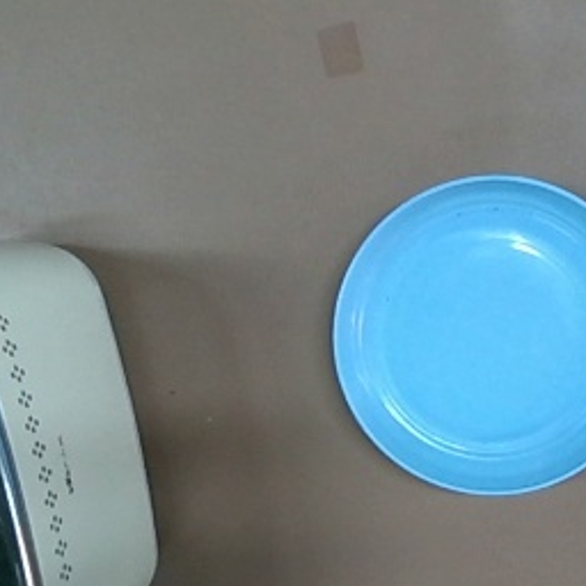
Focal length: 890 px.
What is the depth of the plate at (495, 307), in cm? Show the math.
True size: about 19.8 cm
Edges: (494, 177), (494, 493)
Size in the image = 493 - 177 = 316 px
Depth = focal length * true size / size in the image = 890 * 19.8 / 316 = 55.8 cm
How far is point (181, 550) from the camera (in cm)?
60.7
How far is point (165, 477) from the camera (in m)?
0.599
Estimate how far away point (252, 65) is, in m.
0.550
